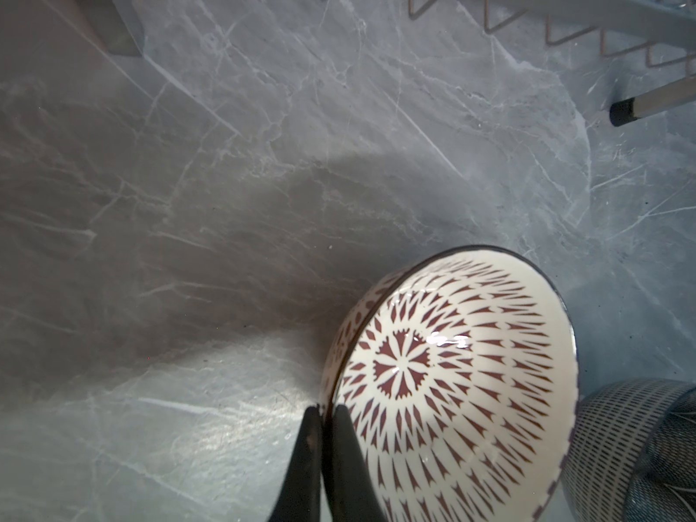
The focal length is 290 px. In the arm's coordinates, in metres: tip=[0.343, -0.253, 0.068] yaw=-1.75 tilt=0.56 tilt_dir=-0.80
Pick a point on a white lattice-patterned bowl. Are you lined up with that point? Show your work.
White lattice-patterned bowl: pixel (453, 370)
Going straight down, the gripper lands at: (293, 363)
Gap right in the image ≈ 0.073 m
Gap up in the image ≈ -0.002 m
Image right, in the arm's axes = (cos(yaw), sin(yaw)) = (cos(-1.75), sin(-1.75)) = (-0.178, -0.984)
Image up, in the arm's axes = (-sin(yaw), cos(yaw)) = (0.984, -0.178)
Move = gap right · image right + gap up · image up = 0.073 · (-0.178, -0.984) + (-0.002) · (0.984, -0.178) = (-0.015, -0.071) m
Goal = tip + move = (0.343, -0.253) + (-0.015, -0.071) = (0.328, -0.324) m
Length of the move = √((-0.015)² + (-0.071)²) = 0.073 m
Lined up (within 0.02 m)? 0.073 ≥ 0.02, so no
